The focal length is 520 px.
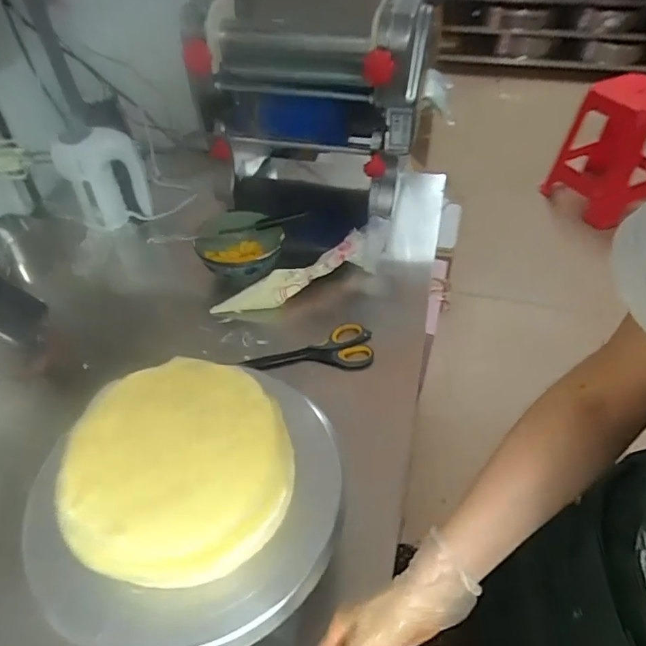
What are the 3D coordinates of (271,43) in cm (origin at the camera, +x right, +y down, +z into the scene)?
(-8.0, -43.3, 81.9)

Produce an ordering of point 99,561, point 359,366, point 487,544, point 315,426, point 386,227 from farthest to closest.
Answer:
point 386,227
point 359,366
point 315,426
point 487,544
point 99,561

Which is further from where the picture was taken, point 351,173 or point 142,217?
point 351,173

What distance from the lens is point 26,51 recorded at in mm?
954

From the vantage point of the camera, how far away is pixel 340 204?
3.646ft

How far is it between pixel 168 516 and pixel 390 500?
0.477 metres

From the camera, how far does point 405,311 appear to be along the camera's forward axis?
1.186 metres

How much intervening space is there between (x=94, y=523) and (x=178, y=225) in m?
0.777

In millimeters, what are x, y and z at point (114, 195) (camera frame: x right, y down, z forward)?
(-391, -238, 979)

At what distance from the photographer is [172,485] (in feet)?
1.346

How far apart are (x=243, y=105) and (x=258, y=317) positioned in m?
0.354

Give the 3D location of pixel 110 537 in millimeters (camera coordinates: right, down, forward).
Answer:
(-162, 163, 390)

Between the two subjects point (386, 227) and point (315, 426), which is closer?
point (315, 426)

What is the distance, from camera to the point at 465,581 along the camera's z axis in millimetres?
410

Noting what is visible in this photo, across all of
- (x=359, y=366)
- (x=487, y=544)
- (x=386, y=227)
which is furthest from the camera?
(x=386, y=227)

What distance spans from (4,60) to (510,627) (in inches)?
45.05

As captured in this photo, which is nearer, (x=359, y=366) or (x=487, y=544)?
(x=487, y=544)

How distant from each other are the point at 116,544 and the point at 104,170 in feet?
2.458

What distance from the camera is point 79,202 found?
0.945m

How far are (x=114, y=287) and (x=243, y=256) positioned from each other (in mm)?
310

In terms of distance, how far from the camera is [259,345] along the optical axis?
78.1 centimetres

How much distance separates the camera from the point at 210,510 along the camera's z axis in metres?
0.405

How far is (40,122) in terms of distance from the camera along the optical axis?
3.196 ft
